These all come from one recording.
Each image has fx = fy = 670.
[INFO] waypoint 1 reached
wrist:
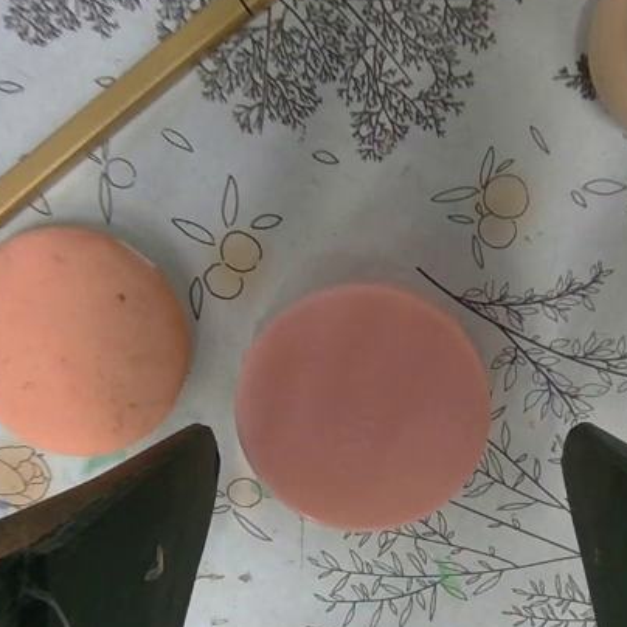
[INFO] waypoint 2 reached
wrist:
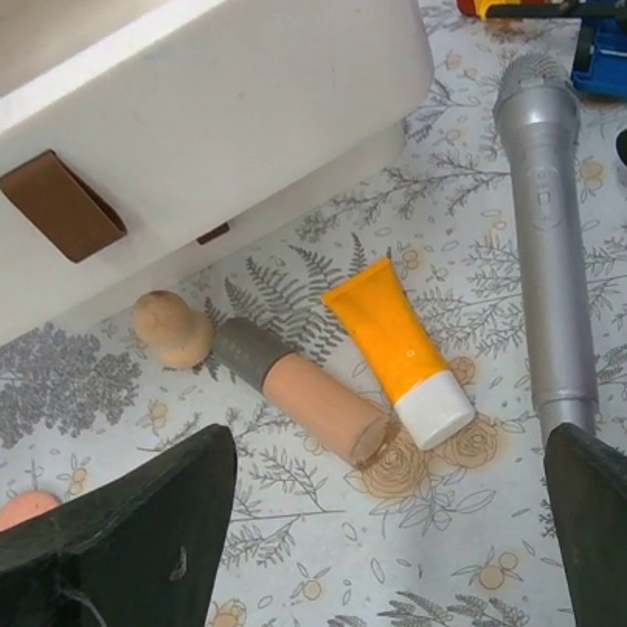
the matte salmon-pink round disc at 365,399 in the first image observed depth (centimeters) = 14.2
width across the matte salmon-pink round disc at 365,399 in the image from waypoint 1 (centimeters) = 5.4
